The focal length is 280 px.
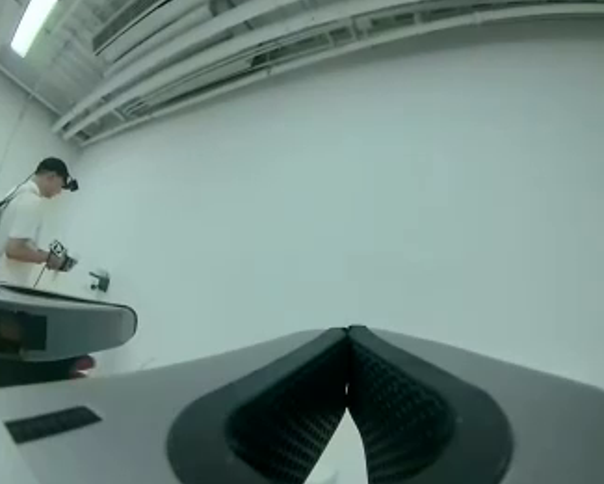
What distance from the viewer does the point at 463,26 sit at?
107.3 cm

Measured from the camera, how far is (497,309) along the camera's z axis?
72.2 cm

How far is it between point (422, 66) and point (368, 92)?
0.307m

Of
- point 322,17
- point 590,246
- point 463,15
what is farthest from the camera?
point 322,17

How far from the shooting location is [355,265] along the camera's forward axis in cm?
99.3

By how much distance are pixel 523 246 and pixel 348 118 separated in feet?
3.063

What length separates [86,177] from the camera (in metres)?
2.765

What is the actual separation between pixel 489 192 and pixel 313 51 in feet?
4.160

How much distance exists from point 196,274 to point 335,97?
1.134 meters

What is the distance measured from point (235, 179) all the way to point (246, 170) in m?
0.078

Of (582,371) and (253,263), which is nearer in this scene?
(582,371)

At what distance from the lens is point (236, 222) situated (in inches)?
53.19

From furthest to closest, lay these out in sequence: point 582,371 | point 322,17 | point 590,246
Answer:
point 322,17 → point 590,246 → point 582,371

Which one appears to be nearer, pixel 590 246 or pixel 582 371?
pixel 582 371

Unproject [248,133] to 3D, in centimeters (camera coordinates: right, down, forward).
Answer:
(-32.7, -62.3, 155.9)

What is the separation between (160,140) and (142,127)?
0.571 m

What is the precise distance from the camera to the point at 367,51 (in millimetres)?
1343

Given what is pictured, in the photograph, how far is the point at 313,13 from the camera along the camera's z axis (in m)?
1.115

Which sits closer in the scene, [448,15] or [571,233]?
[571,233]

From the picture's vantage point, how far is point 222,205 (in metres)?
1.444

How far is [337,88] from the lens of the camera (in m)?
1.340

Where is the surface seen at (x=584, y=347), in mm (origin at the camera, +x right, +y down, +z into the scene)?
(773, 343, 557)

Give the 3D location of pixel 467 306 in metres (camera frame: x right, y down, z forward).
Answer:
(0.493, 0.211, 0.770)
